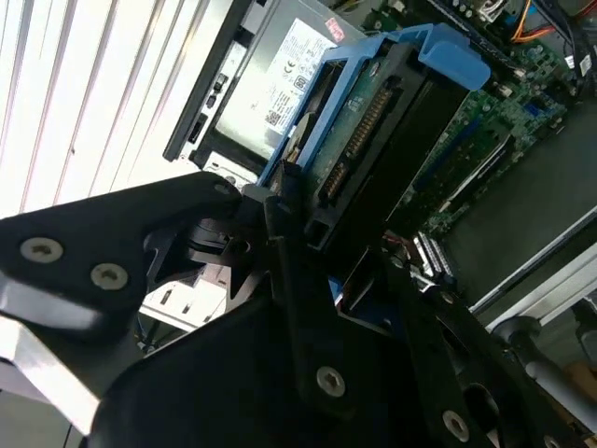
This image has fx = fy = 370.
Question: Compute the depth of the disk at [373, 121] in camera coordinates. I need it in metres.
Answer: It's 0.113 m away.

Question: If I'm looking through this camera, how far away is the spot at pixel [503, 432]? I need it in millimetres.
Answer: Close to 83 mm.

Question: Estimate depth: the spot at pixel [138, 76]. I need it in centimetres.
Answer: About 42.7 cm.

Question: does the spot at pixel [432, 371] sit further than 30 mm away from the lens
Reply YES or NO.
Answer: YES

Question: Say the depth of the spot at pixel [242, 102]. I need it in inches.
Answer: That's 11.1 in.

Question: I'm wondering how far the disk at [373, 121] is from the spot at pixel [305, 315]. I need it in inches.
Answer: I'd say 2.6 in.

